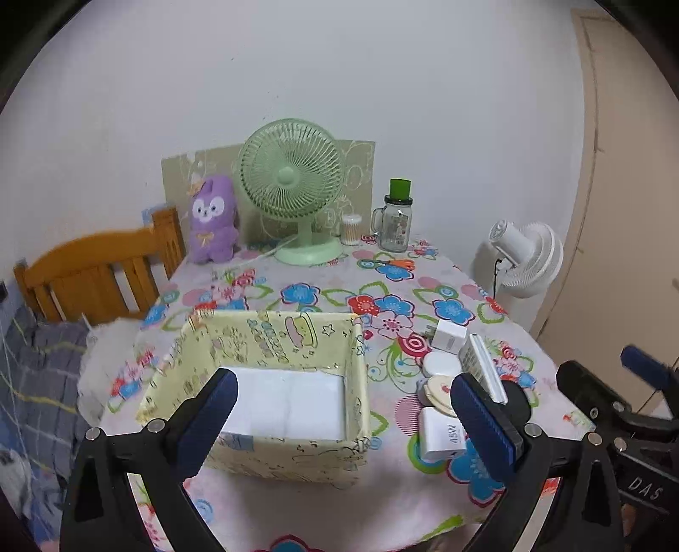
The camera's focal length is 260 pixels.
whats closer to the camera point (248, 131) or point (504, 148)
Point (248, 131)
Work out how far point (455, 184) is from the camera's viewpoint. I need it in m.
Roughly 0.737 m
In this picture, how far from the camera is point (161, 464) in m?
Roughly 0.046 m
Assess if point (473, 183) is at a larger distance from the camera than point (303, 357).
Yes
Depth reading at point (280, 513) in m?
Roughly 0.177 m
